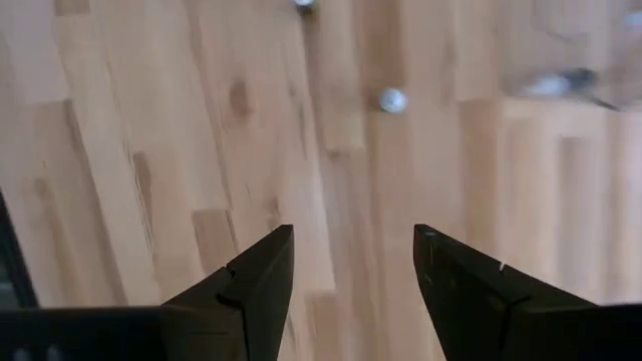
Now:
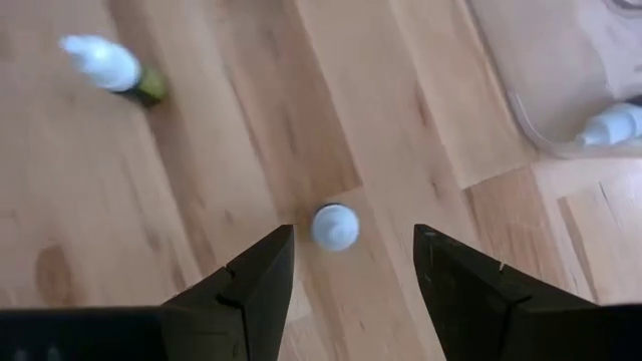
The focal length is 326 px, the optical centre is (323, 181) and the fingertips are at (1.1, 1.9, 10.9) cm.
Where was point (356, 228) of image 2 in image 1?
[404, 104]
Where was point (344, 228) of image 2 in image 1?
[397, 103]
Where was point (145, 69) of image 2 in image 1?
out of view
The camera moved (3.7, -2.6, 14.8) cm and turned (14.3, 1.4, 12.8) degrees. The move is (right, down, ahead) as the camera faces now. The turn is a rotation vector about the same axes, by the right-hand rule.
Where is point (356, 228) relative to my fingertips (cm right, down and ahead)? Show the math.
Same point in image 1: (404, 104)
Lens distortion: small
Corrected for the turn = (404, 104) rotated by (-14.3, -1.4, -12.8) degrees = (384, 172)
Parallax in y = 172 - 228 = -56 px
Pixels from centre = 172 - 181 = -9 px
Depth = (focal length × move down - pixels from centre × move ahead) / parallax = (326 × (-2.6) - (-9) × 14.8) / (-56) = (-847.6 - (-133.2)) / (-56) = -714.4 / (-56) = 12.8 cm
Right of the camera = (x - centre x) × depth / focal length = (356 - 323) × 12.8 / 326 = 1.3 cm
Down from the camera = (y - centre y) × depth / focal length = (228 - 181) × 12.8 / 326 = 1.8 cm
Offset = (right, down, depth) - fingertips = (1.3, 1.8, 12.8) - (1.1, 1.9, 10.9) = (0.2, -0.1, 1.9) cm
Between the fingers? no
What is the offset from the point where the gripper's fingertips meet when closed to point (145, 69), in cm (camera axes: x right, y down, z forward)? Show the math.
Same point in image 1: out of view, so can't triangulate
Estimated depth ≈ 13.9 cm
Right of the camera = (x - centre x) × depth / focal length = (145 - 323) × 13.9 / 326 = -7.6 cm
Down from the camera = (y - centre y) × depth / focal length = (69 - 181) × 13.9 / 326 = -4.8 cm
Offset = (right, down, depth) - fingertips = (-7.6, -4.8, 13.9) - (1.1, 1.9, 10.9) = (-8.7, -6.7, 3.0) cm
Between the fingers? no
